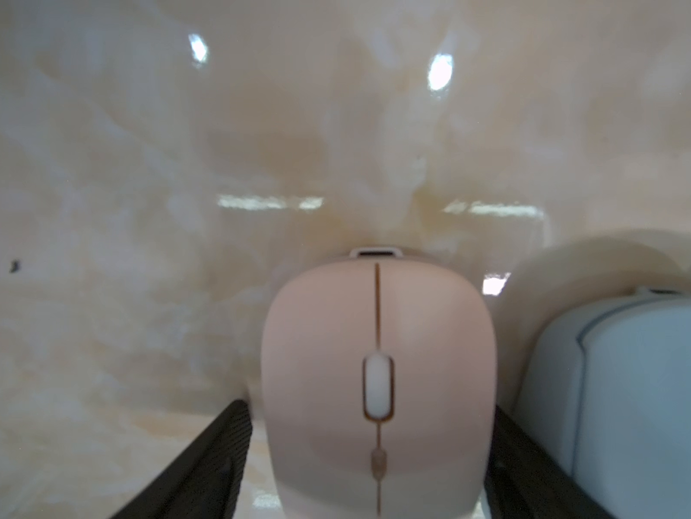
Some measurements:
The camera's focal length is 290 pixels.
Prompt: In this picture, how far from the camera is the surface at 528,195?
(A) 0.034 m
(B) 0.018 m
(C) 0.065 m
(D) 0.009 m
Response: C

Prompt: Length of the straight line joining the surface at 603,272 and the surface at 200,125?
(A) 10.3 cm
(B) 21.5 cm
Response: A

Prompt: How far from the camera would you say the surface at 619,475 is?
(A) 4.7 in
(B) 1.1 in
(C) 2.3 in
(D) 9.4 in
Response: C

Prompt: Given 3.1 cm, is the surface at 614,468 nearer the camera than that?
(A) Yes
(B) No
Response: B

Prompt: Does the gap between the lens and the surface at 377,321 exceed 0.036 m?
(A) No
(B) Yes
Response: B

